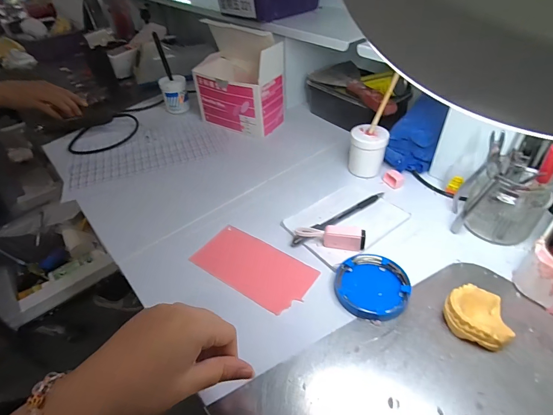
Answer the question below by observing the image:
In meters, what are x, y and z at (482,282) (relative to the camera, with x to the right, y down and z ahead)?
(0.229, 0.083, 0.364)

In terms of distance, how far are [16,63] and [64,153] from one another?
1.525 ft

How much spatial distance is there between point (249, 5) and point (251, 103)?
0.188m

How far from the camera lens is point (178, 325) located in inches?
8.60

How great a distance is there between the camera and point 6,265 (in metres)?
0.615

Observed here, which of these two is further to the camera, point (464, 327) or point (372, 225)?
point (372, 225)

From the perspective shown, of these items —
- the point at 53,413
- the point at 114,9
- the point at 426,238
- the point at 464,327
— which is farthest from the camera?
the point at 114,9

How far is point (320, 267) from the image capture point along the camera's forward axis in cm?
39.1

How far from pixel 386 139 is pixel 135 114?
1.759 ft

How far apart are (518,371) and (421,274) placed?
12.0cm

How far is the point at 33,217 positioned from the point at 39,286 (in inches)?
8.60

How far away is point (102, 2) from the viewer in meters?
1.176

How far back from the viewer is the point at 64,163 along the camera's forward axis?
1.949 feet

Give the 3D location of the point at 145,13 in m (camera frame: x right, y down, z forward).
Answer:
(-0.456, -0.676, 1.136)

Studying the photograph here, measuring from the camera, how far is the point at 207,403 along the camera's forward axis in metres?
0.288

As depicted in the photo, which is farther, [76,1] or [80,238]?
[76,1]

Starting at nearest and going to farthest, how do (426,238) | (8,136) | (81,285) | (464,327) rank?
(464,327), (426,238), (81,285), (8,136)

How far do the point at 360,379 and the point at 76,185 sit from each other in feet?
1.683

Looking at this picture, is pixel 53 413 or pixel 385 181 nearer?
pixel 53 413

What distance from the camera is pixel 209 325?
231mm

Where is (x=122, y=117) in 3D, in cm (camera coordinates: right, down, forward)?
(-32.9, -19.3, 69.7)

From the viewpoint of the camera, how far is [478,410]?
0.888 ft

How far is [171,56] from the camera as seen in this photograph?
2.790ft
